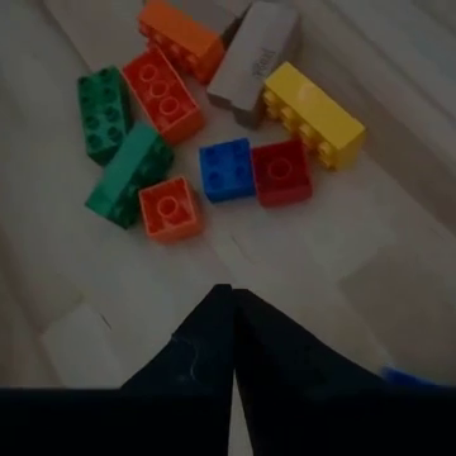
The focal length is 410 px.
Which horizontal direction in the frame leads the orange brick at 171,209 to the yellow brick at 300,105?
right
Does the width of the blue brick at 227,177 fall short of 0.02 metres?
no
Is the yellow brick at 300,105 sitting left or right of the blue brick at 227,177 in the photo?
right
To head to the blue brick at 227,177, should the yellow brick at 300,105 move down or up in the image?
down
Take the yellow brick at 300,105 as the reference point: in the frame, is the orange brick at 171,209 up or down from it?
down
